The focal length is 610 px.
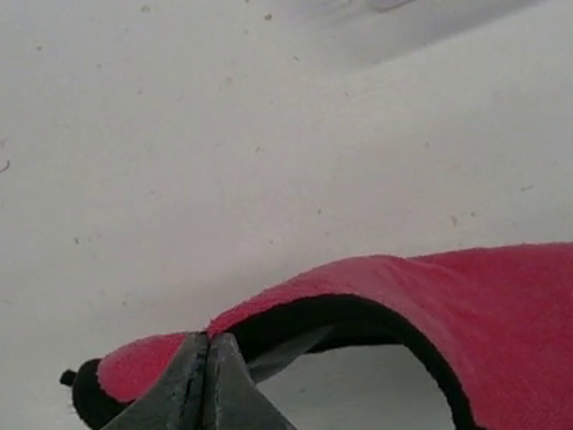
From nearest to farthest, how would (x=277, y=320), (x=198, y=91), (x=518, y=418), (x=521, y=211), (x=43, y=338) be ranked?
(x=277, y=320) < (x=518, y=418) < (x=43, y=338) < (x=521, y=211) < (x=198, y=91)

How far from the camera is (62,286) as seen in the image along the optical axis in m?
0.451

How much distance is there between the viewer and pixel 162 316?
444 millimetres

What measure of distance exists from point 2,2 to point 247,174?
0.279m

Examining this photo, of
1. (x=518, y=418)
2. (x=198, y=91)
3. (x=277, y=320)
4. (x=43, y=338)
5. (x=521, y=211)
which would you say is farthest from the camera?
(x=198, y=91)

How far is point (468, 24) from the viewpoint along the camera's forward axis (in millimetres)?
530

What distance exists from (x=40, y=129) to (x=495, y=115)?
1.213 feet

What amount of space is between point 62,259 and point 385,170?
259 mm

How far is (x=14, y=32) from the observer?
52.6 centimetres

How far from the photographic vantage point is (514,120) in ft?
1.643

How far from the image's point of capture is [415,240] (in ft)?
1.528

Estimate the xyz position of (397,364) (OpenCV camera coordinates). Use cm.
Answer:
(7.8, 10.6, 43.5)

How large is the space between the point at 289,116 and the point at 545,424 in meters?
0.358

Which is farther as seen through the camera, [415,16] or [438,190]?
[415,16]

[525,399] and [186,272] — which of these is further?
[186,272]

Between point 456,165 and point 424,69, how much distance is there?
88mm

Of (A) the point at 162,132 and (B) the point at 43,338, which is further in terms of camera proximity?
(A) the point at 162,132

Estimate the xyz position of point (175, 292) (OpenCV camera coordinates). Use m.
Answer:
(-0.083, 0.058, 0.450)

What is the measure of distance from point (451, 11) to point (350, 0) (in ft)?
0.280

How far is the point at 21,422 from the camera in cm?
41.7

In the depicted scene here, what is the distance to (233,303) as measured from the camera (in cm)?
44.8

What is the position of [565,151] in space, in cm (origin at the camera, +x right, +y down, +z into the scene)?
(21.7, -4.9, 49.2)

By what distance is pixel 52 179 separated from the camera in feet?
1.574
